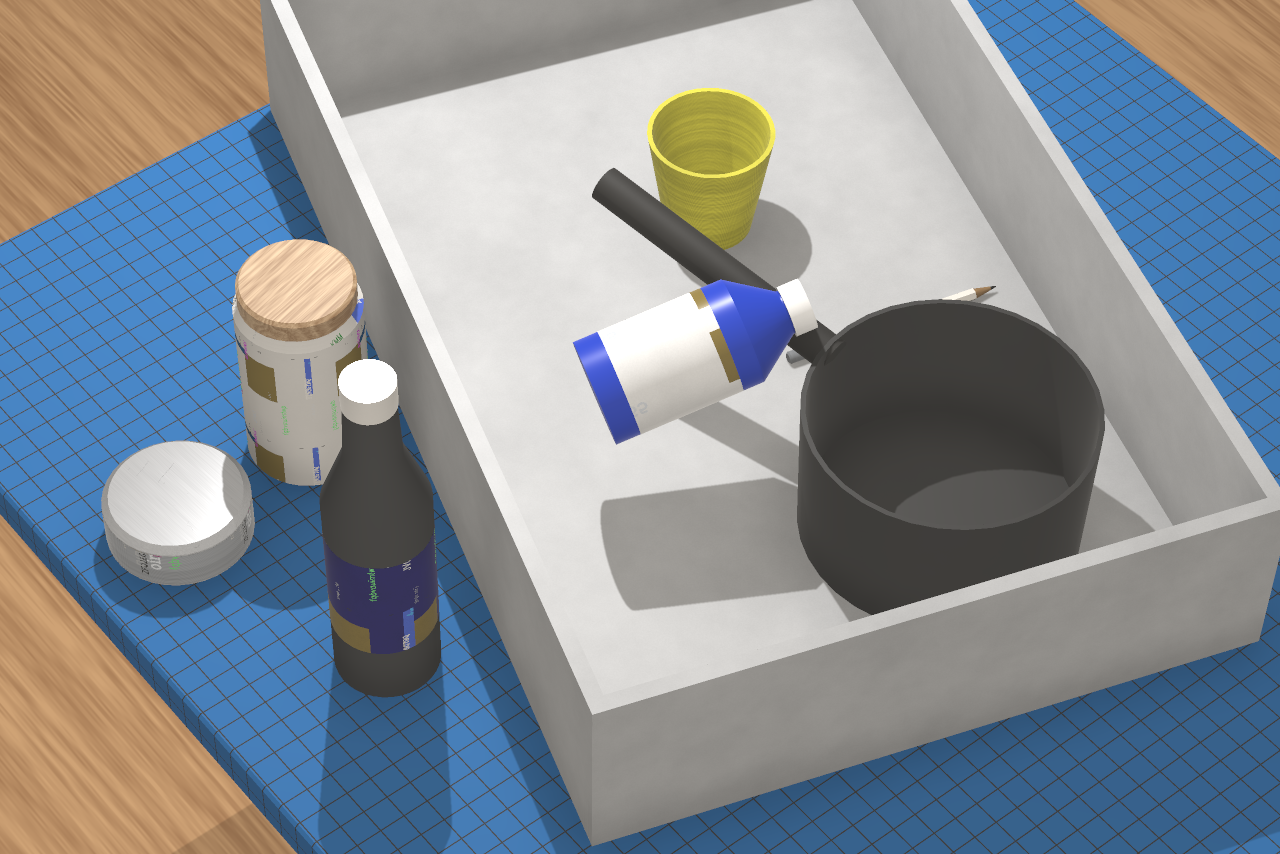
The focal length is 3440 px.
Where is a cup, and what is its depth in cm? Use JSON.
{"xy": [711, 159], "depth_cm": 214.4}
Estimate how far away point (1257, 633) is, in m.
1.934
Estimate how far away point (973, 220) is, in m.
2.148
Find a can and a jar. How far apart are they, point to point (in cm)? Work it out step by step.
Can: pixel (178, 512), depth ~ 194.7 cm
Jar: pixel (296, 354), depth ~ 191.2 cm
Gap across the image ~ 11.3 cm
Depth gap = 194.7 - 191.2 = 3.5 cm
Distance = sqrt(gap across the image**2 + depth gap**2) = sqrt(11.3**2 + 3.5**2) = 11.8 cm
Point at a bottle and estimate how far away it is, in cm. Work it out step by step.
Pixel: (690, 352)
Opposite edges: (594, 393), (809, 302)
Size in the image = sqrt((809 - 594)**2 + (393 - 302)**2) = 233 px
Real size ~ 13.2 cm
Distance from the camera = focal length * real size / size in the image = 3440 * 13.2 / 233 = 194.9 cm
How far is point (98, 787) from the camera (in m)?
2.683
